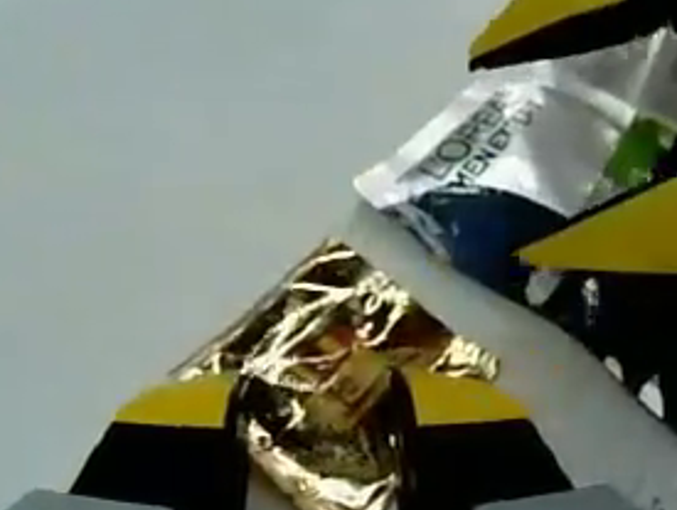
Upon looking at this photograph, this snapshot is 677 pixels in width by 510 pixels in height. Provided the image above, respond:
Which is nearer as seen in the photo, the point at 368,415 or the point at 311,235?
the point at 368,415

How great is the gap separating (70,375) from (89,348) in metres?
0.01

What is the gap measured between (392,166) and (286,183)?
0.120ft

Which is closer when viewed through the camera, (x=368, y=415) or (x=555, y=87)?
(x=368, y=415)

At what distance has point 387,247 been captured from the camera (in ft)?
0.52

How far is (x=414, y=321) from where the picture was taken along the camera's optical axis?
0.479ft

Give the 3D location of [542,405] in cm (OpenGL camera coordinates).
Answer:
(5.5, -4.3, -13.2)

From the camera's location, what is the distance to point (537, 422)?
129 millimetres

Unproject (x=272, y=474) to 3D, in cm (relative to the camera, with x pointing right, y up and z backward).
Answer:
(-1.5, -5.5, -12.1)

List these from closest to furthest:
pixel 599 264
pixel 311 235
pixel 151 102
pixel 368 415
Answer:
pixel 599 264 → pixel 368 415 → pixel 311 235 → pixel 151 102

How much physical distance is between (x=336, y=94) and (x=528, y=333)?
0.383 ft

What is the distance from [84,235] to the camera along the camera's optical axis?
15.6 cm

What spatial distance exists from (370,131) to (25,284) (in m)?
0.13

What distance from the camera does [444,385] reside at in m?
0.10

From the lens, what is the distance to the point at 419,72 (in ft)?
0.69

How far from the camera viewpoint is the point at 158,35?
0.22 metres

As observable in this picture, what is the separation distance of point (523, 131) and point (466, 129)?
2.3cm

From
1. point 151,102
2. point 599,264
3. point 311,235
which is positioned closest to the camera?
point 599,264

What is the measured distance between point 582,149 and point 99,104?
19.4cm

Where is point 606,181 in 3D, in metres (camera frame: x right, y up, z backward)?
(0.099, 0.023, -0.173)

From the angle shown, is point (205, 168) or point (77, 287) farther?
point (205, 168)

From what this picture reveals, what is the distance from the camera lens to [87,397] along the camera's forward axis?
12.7 centimetres

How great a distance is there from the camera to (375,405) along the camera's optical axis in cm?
13.2
